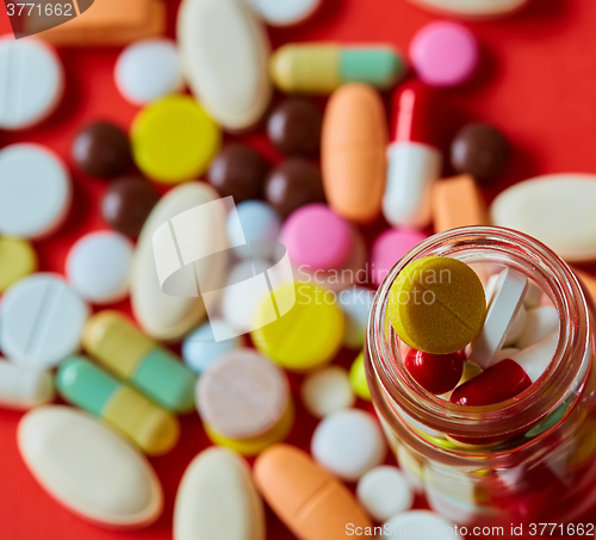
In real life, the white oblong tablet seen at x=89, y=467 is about 0.022 metres long.
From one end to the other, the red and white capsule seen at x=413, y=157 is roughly 0.020 metres.
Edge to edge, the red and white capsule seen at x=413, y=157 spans 0.007 metres.
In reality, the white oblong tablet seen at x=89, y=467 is 0.012 metres wide.
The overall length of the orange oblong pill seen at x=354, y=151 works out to 0.019 metres.
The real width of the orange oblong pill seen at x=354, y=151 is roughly 0.009 metres.
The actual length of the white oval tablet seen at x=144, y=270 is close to 0.022 metres.
